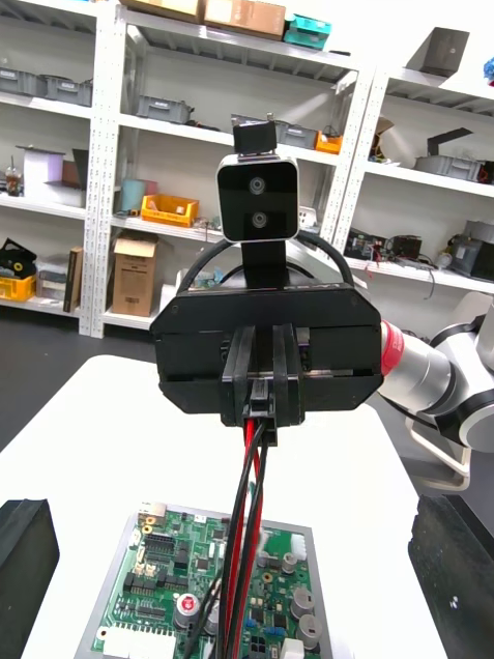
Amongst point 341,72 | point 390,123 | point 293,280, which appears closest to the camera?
point 293,280

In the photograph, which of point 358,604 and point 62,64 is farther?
point 62,64

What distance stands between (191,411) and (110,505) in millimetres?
456

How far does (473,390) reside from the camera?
0.39 metres

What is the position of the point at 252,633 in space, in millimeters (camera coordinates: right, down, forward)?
(4, 242, 321)

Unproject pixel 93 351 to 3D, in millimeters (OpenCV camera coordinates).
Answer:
(-908, 132, 2398)

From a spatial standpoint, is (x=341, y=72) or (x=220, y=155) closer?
(x=341, y=72)

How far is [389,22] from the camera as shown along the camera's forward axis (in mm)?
2162

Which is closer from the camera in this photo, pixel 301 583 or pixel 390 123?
pixel 301 583

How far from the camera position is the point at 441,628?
0.09 meters

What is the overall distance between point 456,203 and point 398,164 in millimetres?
654

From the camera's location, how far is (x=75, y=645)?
16.55 inches

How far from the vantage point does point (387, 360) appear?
37.2cm

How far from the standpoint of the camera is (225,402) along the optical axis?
16.9 centimetres

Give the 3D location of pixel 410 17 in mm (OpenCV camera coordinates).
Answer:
(879, -1682, 2156)

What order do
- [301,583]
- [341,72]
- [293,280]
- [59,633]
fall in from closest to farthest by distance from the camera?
[293,280] < [301,583] < [59,633] < [341,72]

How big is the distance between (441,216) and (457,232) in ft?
0.55

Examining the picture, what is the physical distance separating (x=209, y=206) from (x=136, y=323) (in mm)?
934

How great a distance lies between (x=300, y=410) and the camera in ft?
0.53

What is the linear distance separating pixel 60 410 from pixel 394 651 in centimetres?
65.6

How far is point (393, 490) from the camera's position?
0.75 m

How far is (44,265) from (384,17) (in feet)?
7.99

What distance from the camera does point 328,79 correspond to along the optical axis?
239.1 centimetres
